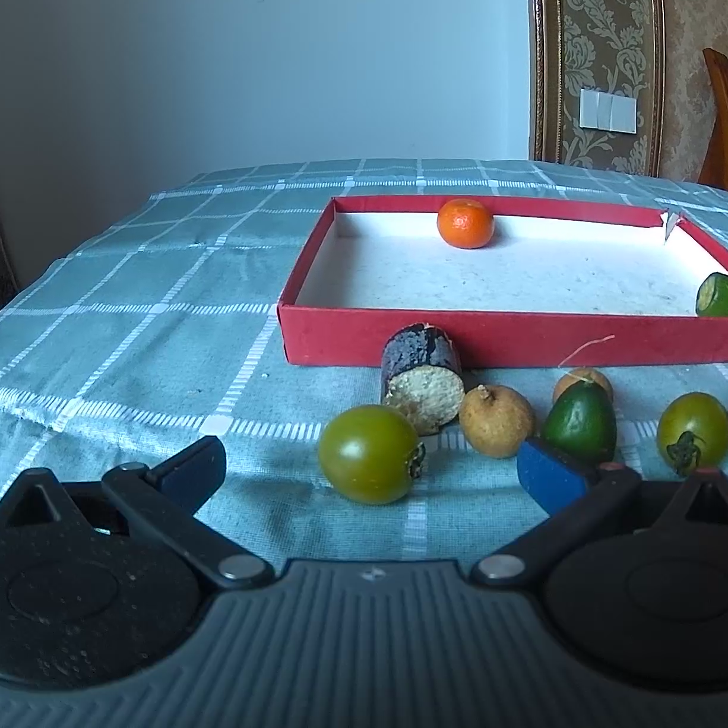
Depth check: which is nearer the camera, the orange located at (x=466, y=225) or the tan round fruit located at (x=496, y=418)? -> Of the orange located at (x=466, y=225) and the tan round fruit located at (x=496, y=418), nearest the camera position is the tan round fruit.
Depth estimate for the red-walled tray, please. [mm] -> From the lens, the red-walled tray is about 329 mm away.
Which of the dark cut cylinder located at (x=423, y=386) and the green avocado is the camera farther from? -> Measured from the camera, the farther of the dark cut cylinder located at (x=423, y=386) and the green avocado is the dark cut cylinder.
will need to grip the green tomato located at (x=370, y=453), how wide is it
[mm] -> A gripper closing on the green tomato located at (x=370, y=453) needs an opening of about 34 mm.
